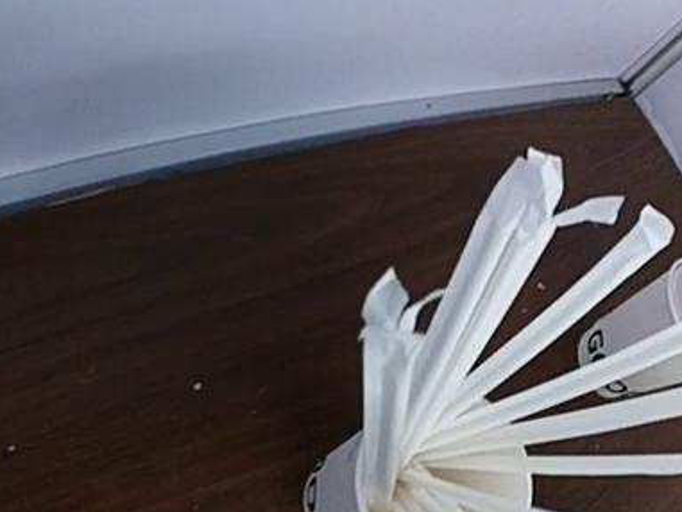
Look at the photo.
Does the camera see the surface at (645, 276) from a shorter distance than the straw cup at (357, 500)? No.
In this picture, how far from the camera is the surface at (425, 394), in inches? ~9.4 in.
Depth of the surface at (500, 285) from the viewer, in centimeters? ~21.0 cm.
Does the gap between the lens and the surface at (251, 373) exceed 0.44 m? No.
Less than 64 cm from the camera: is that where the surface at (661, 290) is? Yes.
